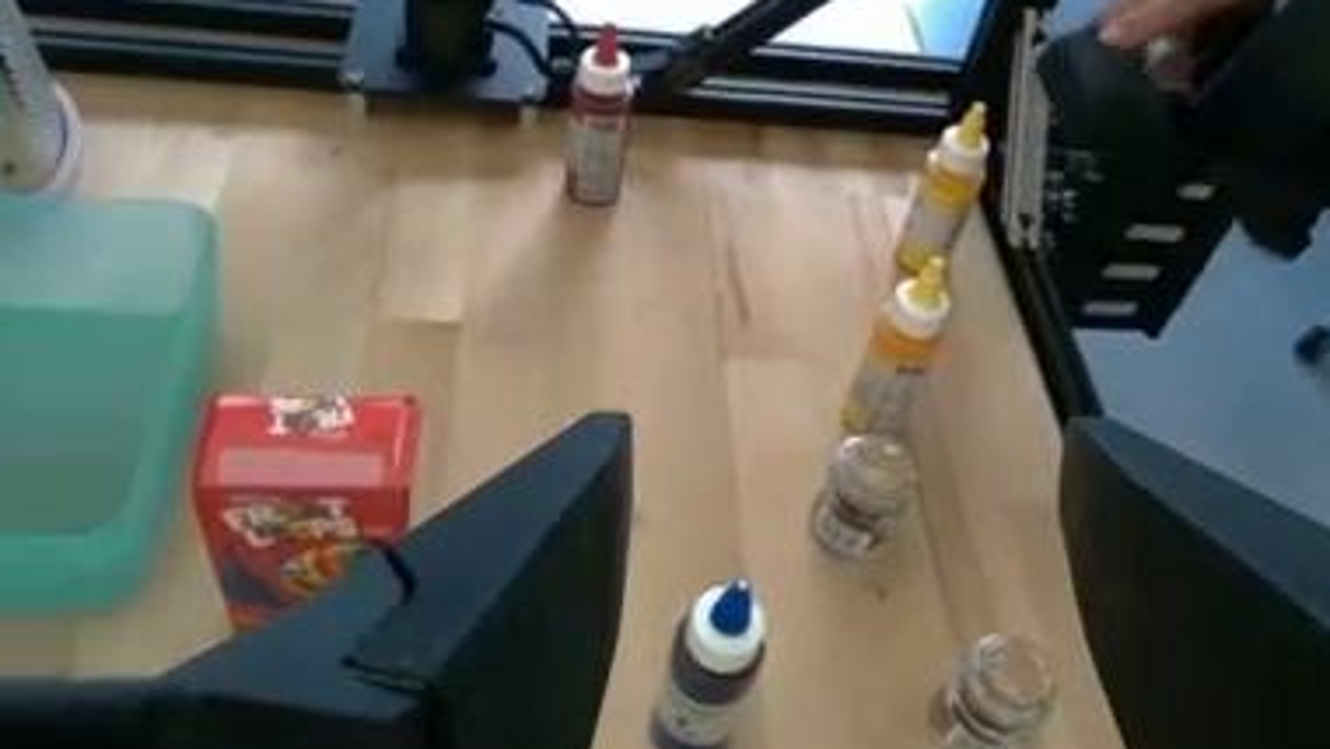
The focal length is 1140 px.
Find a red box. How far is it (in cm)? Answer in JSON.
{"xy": [302, 477], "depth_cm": 39.2}
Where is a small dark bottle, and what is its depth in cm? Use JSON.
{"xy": [715, 659], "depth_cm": 40.7}
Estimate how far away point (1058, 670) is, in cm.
52.9
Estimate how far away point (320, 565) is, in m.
0.427
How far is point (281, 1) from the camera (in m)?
0.755
